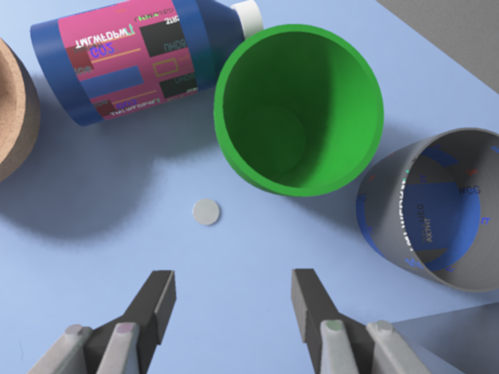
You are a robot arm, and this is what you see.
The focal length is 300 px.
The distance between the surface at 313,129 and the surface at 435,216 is 4.9 inches.
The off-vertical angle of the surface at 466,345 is 0°.
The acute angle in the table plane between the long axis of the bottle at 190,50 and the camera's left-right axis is 20°.
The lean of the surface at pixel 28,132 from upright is 5°.
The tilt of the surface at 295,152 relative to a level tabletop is 0°.
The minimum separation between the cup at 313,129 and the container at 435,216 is 1.1 inches.
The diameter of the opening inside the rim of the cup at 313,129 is 3.3 inches.
